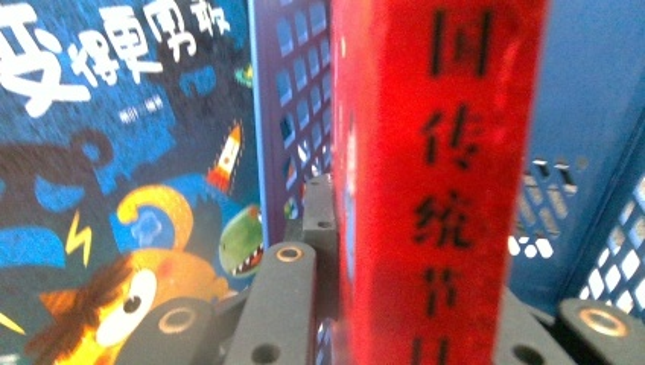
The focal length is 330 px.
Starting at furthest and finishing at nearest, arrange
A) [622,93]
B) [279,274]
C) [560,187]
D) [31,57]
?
[560,187] → [622,93] → [31,57] → [279,274]

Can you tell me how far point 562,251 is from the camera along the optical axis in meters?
0.23

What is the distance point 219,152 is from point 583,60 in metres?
0.20

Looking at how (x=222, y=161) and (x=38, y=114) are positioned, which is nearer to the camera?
(x=38, y=114)

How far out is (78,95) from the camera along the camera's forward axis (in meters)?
0.13

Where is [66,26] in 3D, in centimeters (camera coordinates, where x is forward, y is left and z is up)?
(12.7, 9.9, 6.0)

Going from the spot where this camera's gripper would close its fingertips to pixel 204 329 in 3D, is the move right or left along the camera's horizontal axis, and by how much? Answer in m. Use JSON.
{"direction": "left", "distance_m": 0.029}

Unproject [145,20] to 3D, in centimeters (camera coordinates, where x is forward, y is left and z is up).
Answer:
(15.2, 8.2, 7.5)

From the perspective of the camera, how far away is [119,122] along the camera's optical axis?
145 millimetres

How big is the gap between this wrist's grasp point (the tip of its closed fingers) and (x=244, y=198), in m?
0.12

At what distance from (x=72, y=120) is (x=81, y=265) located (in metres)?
0.06

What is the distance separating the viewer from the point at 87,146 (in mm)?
136

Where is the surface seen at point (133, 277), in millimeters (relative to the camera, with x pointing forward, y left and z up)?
(157, 90, -46)

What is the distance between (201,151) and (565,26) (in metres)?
0.20

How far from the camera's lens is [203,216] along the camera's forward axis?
188 millimetres

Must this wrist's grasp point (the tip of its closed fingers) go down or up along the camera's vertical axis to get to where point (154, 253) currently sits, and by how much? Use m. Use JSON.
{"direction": "down", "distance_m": 0.029}

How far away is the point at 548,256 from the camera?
236mm

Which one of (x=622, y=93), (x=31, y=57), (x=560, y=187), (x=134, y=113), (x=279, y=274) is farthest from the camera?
(x=560, y=187)

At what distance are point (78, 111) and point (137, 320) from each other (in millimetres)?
100

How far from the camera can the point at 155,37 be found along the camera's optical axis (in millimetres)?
156

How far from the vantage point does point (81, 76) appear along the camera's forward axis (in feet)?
0.43

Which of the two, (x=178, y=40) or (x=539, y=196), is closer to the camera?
(x=178, y=40)

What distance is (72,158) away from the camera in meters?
0.13

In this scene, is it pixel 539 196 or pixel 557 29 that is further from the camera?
pixel 539 196

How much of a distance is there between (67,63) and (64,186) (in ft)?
0.16

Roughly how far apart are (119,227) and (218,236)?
0.06 meters

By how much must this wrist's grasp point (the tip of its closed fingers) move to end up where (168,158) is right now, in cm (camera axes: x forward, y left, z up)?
(5.4, 8.6, 1.8)
